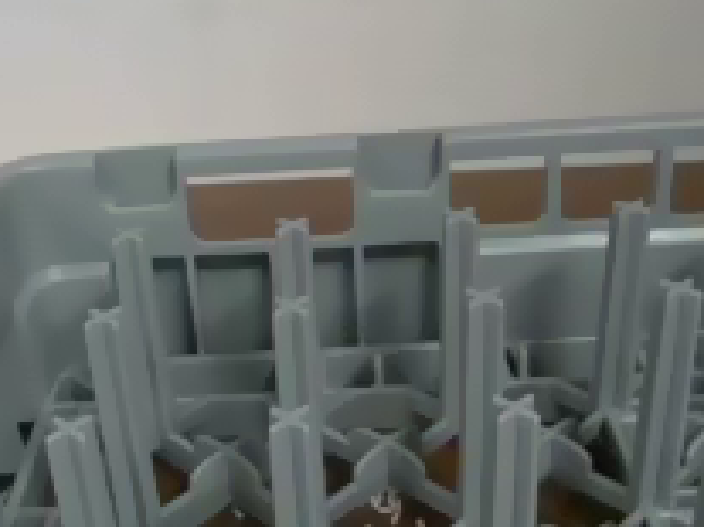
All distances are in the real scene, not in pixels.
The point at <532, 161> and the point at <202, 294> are 136 millimetres apart.
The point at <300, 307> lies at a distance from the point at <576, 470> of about 105 millimetres.
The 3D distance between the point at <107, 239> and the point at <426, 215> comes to 120 millimetres.
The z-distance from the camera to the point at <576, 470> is 364 millimetres.
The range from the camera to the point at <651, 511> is 344 millimetres.
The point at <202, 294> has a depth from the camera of 429 millimetres.
